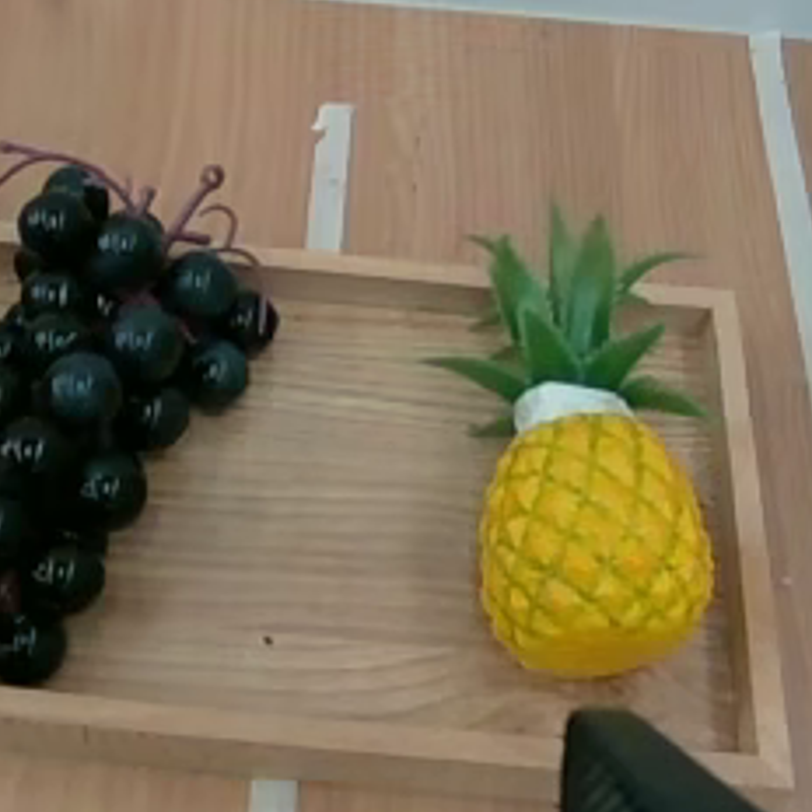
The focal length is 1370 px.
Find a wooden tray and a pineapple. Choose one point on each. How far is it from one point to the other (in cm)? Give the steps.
Wooden tray: pixel (285, 631), depth ≈ 37.0 cm
Pineapple: pixel (589, 530), depth ≈ 32.8 cm
Gap in the image plane ≈ 8.1 cm
Depth gap = 37.0 - 32.8 = 4.2 cm
Distance = sqrt(gap in the image plane^2 + depth gap^2) = sqrt(8.1^2 + 4.2^2) = 9.1 cm
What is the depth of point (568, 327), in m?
0.365
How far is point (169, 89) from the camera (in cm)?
50.0
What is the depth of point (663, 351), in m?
0.430
